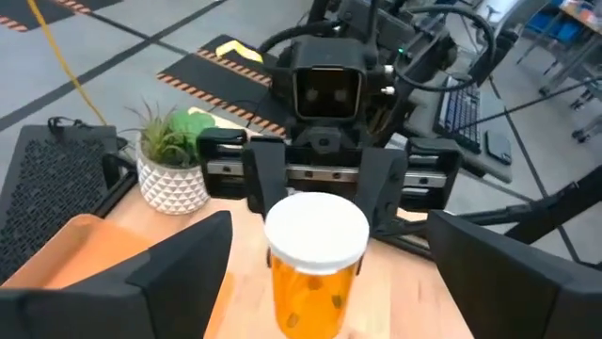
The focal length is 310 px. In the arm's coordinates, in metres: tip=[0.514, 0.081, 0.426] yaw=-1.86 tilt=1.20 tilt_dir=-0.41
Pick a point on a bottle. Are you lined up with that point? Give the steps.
Bottle: at (315, 259)
Going straight down, the gripper lands at: (319, 245)
Gap right in the picture ≈ -0.001 m
Gap up in the picture ≈ -0.007 m
Picture right, in the arm's axes = (cos(yaw), sin(yaw)) = (cos(-1.86), sin(-1.86)) = (-0.285, -0.958)
Picture up, in the arm's axes = (-sin(yaw), cos(yaw)) = (0.958, -0.285)
Move = gap right · picture right + gap up · picture up = -0.001 · (-0.285, -0.958) + (-0.007) · (0.958, -0.285) = (-0.006, 0.003) m
Goal = tip + move = (0.514, 0.081) + (-0.006, 0.003) = (0.508, 0.084) m
Length of the move = √((-0.006)² + 0.003²) = 0.007 m
Lined up (within 0.02 m)? 0.007 < 0.02, so yes
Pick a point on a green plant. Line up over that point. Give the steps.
Green plant: at (173, 169)
Going straight down, the gripper lands at: (319, 245)
Gap right in the picture ≈ -0.135 m
Gap up in the picture ≈ 0.281 m
Picture right, in the arm's axes = (cos(yaw), sin(yaw)) = (cos(-1.86), sin(-1.86)) = (-0.285, -0.958)
Picture up, in the arm's axes = (-sin(yaw), cos(yaw)) = (0.958, -0.285)
Move = gap right · picture right + gap up · picture up = -0.135 · (-0.285, -0.958) + 0.281 · (0.958, -0.285) = (0.308, 0.049) m
Goal = tip + move = (0.514, 0.081) + (0.308, 0.049) = (0.822, 0.130) m
Length of the move = √(0.308² + 0.049²) = 0.312 m
Lined up to begin with (within 0.02 m)? 0.312 ≥ 0.02, so no
